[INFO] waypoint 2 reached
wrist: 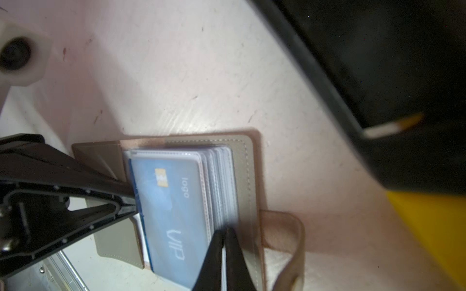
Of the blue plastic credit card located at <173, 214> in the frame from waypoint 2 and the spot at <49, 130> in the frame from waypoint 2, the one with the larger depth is the spot at <49, 130> in the frame from waypoint 2.
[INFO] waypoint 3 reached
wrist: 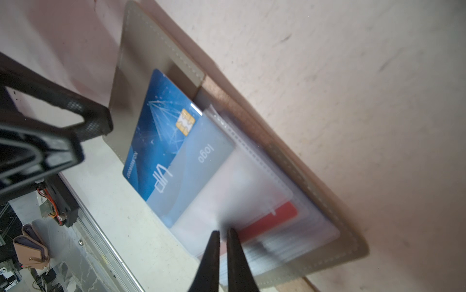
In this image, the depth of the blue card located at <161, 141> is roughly 10.0 centimeters.
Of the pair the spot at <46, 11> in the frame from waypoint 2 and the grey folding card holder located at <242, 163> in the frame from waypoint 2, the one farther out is the spot at <46, 11> in the frame from waypoint 2.
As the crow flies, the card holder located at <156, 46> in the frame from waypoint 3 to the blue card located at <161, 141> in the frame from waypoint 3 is 5.0 centimeters.
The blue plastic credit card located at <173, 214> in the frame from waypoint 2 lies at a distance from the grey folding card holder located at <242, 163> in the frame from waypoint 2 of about 5.6 centimeters.
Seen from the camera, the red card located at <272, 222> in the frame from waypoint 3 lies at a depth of 8.5 centimeters.
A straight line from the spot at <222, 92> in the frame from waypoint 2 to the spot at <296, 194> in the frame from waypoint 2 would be 6.1 centimeters long.
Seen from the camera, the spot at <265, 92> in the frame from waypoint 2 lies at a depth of 7.5 centimeters.
